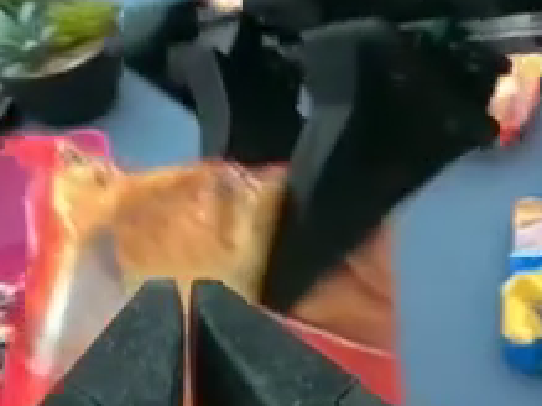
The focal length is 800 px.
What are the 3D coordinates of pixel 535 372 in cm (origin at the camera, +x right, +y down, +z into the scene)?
(11.2, 7.3, 38.1)

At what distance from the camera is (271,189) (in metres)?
0.212

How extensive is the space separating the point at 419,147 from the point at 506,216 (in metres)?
0.238

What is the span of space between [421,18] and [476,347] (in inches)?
8.45

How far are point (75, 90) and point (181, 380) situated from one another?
50.1cm

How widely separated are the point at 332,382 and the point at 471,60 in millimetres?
163

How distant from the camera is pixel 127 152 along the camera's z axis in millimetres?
552

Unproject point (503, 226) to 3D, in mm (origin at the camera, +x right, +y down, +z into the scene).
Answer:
(117, 12, 447)

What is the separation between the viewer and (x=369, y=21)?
0.215 m

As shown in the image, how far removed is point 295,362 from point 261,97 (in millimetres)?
189

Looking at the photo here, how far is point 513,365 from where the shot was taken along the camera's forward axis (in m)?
0.385

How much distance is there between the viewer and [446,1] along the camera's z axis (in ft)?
0.673

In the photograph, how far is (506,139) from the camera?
484mm

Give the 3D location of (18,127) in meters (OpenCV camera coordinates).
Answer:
(-0.193, -0.058, 0.590)

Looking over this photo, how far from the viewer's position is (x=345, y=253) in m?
0.225

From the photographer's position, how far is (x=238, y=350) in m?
0.083

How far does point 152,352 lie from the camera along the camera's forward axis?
0.081 meters

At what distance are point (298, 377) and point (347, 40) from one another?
0.487 ft
